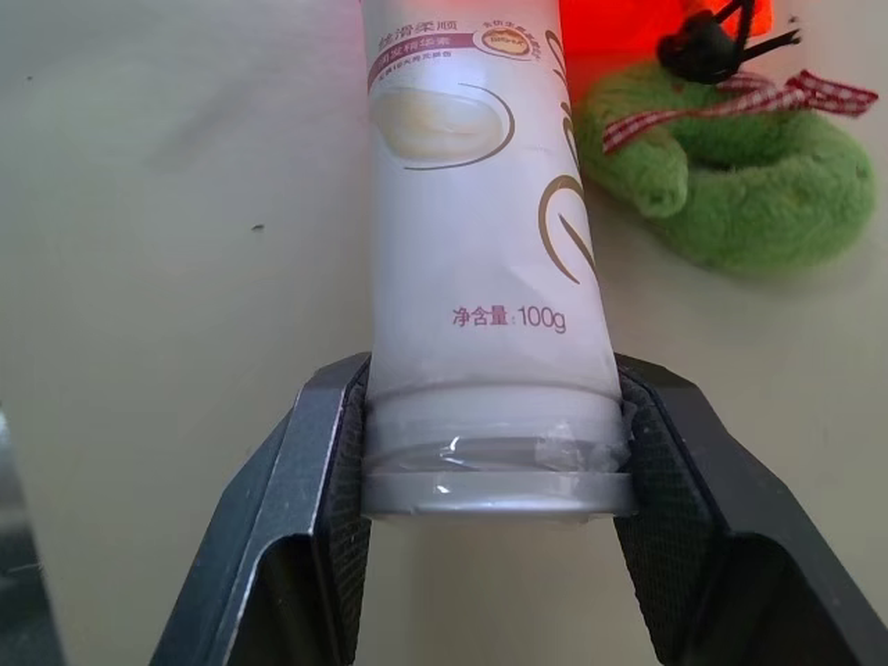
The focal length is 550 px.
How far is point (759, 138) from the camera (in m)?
0.144
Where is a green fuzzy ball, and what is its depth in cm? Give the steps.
Position in the image: (766, 190)
Edge pixels: (694, 261), (737, 117)
Span in pixels = √((737 - 694)² + (261 - 117)²) = 150 px
Real span ≈ 3.9 cm
Depth = focal length · real span / span in pixels = 550 · 3.9 / 150 = 14.3 cm
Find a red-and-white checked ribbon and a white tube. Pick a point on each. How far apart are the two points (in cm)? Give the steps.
Red-and-white checked ribbon: at (806, 90), depth ≈ 14.1 cm
White tube: at (494, 416), depth ≈ 7.1 cm
Gap in the image plane ≈ 11.5 cm
Depth gap = 14.1 - 7.1 = 7.0 cm
Total distance = √(gap in the image plane² + depth gap²) = √(11.5² + 7.0²) = 13.5 cm
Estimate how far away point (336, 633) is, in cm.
6.6
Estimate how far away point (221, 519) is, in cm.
6.1
